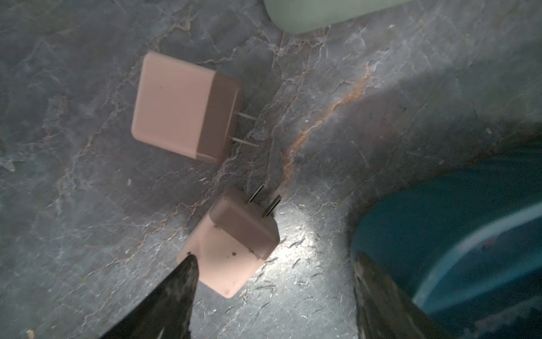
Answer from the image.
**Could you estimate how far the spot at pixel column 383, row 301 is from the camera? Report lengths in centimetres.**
7.2 cm

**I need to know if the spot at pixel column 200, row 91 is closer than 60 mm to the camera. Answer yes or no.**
no

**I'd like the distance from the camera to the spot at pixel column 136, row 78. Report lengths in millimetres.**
107 mm

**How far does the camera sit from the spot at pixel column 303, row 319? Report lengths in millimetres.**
143 mm

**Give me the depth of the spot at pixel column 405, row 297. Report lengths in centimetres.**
6.8 cm

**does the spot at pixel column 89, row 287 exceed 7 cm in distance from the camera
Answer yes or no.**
yes

